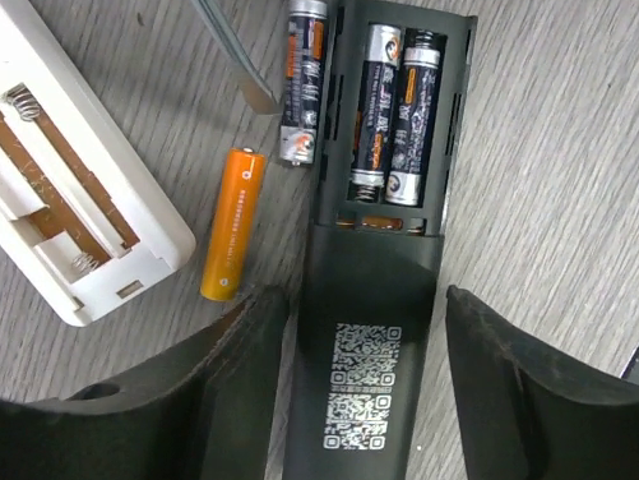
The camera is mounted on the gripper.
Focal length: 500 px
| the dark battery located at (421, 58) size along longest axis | 1.8 in. |
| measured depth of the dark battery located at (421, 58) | 5.2 in. |
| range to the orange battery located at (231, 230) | 5.5 in. |
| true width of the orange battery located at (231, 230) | 0.4 in. |
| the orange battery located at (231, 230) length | 1.8 in. |
